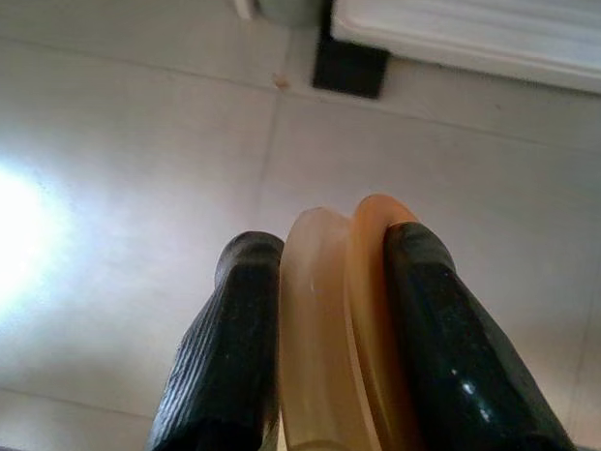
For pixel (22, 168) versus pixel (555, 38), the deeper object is pixel (22, 168).
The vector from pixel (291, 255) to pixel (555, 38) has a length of 60 cm.
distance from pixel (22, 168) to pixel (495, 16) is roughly 73 cm
